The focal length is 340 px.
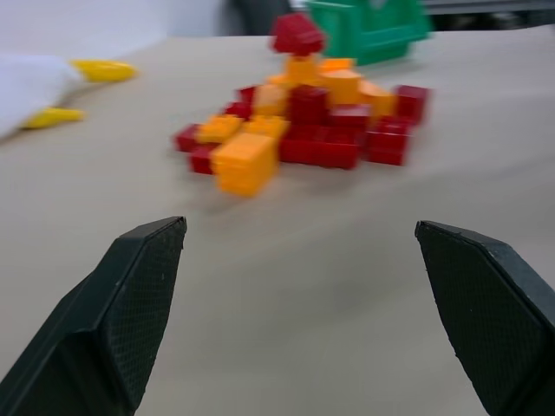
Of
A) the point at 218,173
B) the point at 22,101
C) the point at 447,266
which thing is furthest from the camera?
the point at 22,101

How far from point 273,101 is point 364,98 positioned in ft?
0.288

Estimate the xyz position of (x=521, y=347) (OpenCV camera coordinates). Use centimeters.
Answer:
(4.4, 2.5, 6.0)

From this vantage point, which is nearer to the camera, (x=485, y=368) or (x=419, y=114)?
(x=485, y=368)

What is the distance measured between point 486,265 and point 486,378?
0.90 inches

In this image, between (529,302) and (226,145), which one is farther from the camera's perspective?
(226,145)

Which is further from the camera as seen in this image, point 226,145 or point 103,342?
point 226,145

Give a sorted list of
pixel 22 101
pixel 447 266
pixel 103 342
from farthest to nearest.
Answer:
pixel 22 101 > pixel 447 266 > pixel 103 342

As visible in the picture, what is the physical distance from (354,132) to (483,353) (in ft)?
0.768

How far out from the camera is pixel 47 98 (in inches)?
16.92

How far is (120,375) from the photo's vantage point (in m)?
0.062

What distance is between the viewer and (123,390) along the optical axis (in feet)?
0.206

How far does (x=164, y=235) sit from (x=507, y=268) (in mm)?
76

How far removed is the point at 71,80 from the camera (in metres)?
0.467

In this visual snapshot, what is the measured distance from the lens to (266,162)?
0.272m

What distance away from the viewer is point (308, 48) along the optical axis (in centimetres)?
28.4

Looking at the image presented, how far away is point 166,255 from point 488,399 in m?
0.077

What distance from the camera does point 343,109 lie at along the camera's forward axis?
11.75 inches

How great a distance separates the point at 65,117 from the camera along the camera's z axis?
0.442 m

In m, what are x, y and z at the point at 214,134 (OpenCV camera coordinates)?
(-0.053, -0.063, 0.294)

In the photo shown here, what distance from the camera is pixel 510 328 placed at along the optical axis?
0.063 meters

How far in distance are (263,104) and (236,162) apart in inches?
3.30

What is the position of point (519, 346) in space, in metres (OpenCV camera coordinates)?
(0.044, 0.025, 0.061)
